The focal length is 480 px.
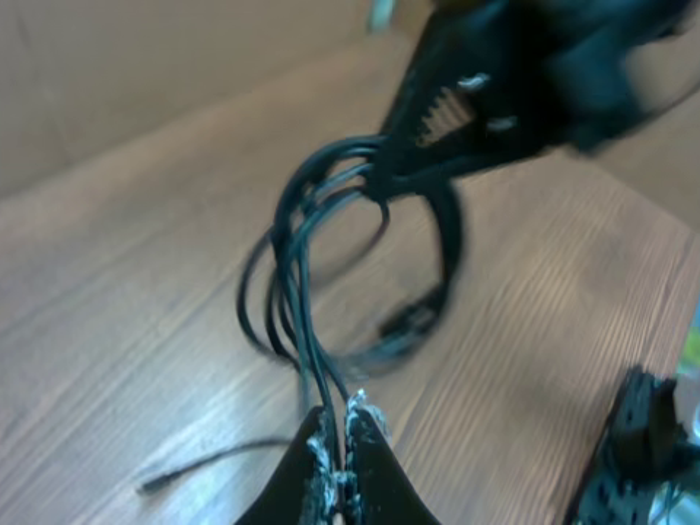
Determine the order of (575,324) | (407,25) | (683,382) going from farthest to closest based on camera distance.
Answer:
1. (407,25)
2. (575,324)
3. (683,382)

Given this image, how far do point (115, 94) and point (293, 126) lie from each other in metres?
0.272

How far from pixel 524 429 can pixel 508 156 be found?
461 millimetres

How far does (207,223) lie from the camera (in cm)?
63.3

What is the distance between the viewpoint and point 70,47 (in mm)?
538

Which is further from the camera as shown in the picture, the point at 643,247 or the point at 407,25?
the point at 407,25

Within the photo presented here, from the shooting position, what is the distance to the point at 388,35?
1034 millimetres

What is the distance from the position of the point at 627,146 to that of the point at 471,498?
715 mm

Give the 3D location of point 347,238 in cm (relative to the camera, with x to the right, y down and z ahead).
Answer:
(-0.3, -3.4, 67.3)

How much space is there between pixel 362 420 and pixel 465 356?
55.0 cm

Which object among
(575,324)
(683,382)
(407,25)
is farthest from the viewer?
(407,25)

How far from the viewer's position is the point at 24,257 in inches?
21.48

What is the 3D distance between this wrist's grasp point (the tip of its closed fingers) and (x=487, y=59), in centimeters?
14.9

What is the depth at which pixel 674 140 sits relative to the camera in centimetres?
82.8

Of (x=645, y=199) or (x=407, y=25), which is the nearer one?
(x=645, y=199)

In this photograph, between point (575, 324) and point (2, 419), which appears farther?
point (575, 324)

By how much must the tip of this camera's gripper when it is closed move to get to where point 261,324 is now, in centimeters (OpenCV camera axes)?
(-10.4, 4.0, 47.1)

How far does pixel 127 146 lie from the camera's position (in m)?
0.679

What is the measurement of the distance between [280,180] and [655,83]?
2.144ft

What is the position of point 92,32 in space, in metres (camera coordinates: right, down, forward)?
(-0.301, -0.269, 0.548)

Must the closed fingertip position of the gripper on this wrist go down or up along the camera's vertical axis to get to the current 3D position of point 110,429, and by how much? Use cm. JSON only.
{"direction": "down", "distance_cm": 13.1}

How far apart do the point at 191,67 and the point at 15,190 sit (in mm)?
293

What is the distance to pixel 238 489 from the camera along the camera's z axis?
45.9cm

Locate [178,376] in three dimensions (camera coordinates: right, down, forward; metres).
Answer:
(-0.185, 0.123, 0.508)

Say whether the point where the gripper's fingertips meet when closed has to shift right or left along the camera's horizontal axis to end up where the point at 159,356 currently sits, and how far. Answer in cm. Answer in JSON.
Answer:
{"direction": "left", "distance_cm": 20.7}

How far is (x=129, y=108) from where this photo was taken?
2.157 feet

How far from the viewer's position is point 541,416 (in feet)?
1.907
